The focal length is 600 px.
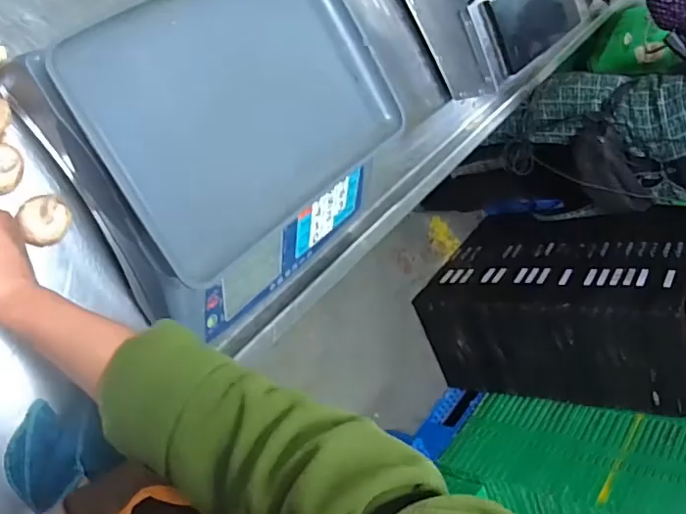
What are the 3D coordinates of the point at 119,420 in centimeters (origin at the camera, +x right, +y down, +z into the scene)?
(-14.6, 10.6, 36.4)

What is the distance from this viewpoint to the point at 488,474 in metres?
1.700

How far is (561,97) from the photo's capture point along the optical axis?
1.360 meters

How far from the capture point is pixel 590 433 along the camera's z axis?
1.672m

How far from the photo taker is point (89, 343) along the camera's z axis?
38.0 cm

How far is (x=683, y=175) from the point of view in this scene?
119.6cm

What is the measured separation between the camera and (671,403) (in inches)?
61.96

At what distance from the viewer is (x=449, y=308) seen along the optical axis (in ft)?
6.249

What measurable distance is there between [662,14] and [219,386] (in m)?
1.231

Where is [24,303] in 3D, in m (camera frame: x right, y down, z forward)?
(-0.226, 0.028, 0.385)

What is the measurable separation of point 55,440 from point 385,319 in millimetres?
1428

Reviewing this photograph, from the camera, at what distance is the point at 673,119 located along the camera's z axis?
44.26 inches

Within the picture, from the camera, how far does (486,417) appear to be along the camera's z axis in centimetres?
192.2

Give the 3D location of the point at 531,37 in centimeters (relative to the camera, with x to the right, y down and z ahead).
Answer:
(43.1, -49.9, 124.3)
